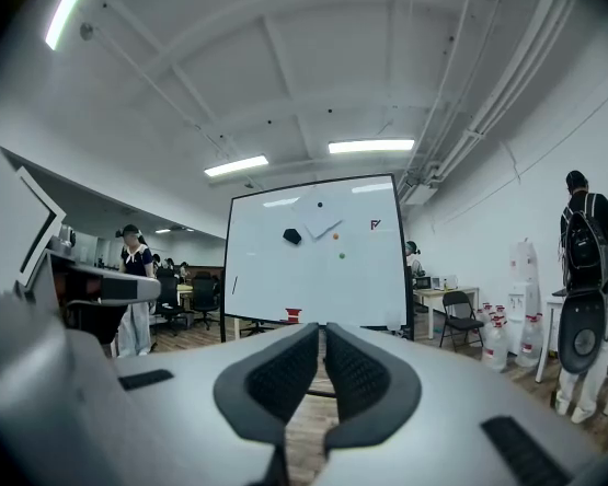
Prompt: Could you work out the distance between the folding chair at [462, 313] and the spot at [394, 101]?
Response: 393 cm

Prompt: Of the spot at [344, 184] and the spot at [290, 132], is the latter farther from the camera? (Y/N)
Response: Y

